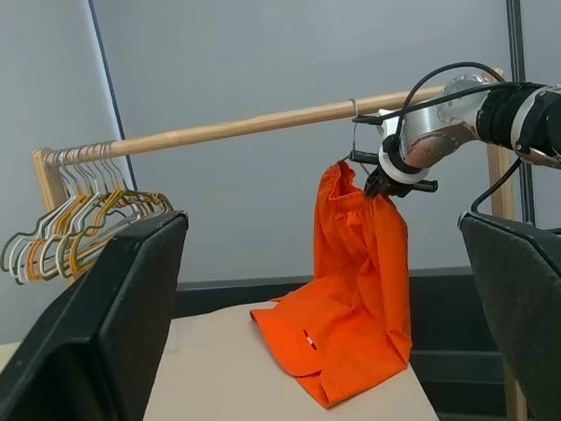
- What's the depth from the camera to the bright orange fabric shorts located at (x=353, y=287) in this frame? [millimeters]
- about 623 mm
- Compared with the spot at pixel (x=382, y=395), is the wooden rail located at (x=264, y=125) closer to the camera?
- no
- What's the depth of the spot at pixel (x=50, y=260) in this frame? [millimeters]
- about 616 mm
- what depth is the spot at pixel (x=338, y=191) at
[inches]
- about 25.1 in
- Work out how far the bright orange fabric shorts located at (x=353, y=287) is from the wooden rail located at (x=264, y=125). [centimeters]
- about 28.3 cm
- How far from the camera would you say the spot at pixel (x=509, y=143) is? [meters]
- about 0.359 m
